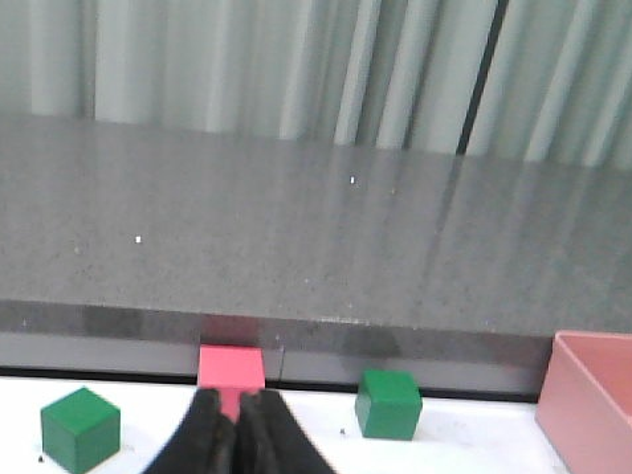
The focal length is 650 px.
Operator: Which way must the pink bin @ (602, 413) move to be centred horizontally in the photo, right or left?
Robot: Left
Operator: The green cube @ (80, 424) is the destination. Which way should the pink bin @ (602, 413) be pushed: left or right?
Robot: Left
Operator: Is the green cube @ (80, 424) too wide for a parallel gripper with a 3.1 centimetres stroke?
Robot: Yes
